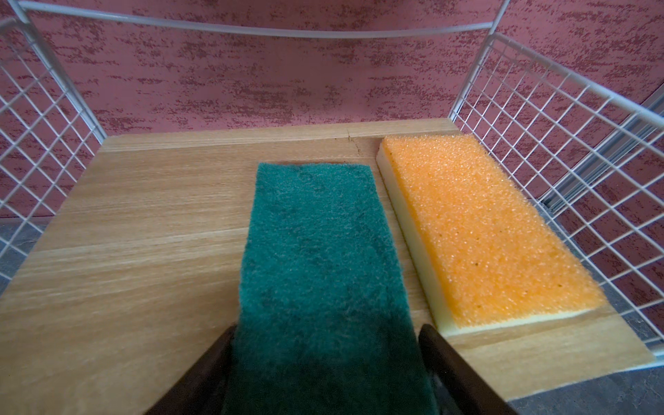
Which way should the camera pan to bring the yellow sponge at [499, 273] to the middle of the frame: left or right? Answer in JSON.
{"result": "right"}
Does moving the yellow sponge at [499, 273] a short way to the right in the image take it farther from the dark green sponge at [326, 352]? Answer in JSON.
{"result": "yes"}
If paint floods the photo upward from the bottom, does the yellow sponge at [499, 273] stay clear of it longer than the dark green sponge at [326, 352]? Answer in JSON.
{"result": "yes"}
